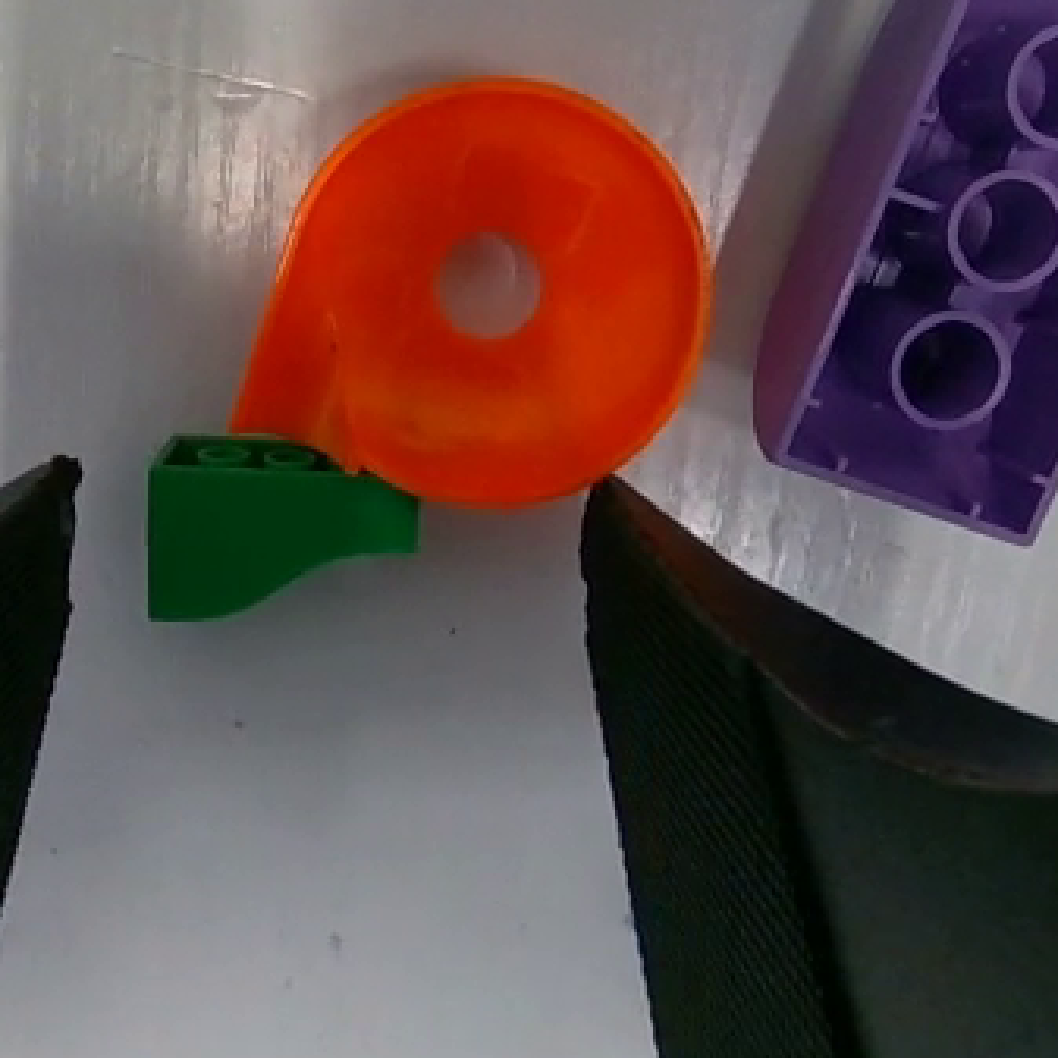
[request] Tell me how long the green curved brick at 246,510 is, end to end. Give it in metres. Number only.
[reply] 0.031
